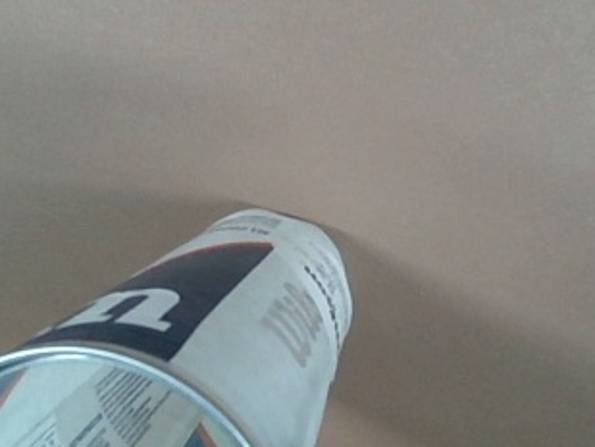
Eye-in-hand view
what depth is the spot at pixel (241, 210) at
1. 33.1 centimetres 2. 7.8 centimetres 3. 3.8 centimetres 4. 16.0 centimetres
1. 33.1 centimetres
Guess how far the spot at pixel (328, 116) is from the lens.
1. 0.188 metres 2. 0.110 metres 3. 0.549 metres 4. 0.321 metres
4. 0.321 metres
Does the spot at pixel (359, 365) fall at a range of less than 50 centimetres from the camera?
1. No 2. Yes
2. Yes
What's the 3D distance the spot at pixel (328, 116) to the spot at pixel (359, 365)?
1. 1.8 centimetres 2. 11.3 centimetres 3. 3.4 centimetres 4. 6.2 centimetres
2. 11.3 centimetres
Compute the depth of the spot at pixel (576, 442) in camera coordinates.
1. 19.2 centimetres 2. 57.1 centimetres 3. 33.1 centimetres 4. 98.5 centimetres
3. 33.1 centimetres
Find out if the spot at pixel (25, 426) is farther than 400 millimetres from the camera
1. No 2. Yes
1. No
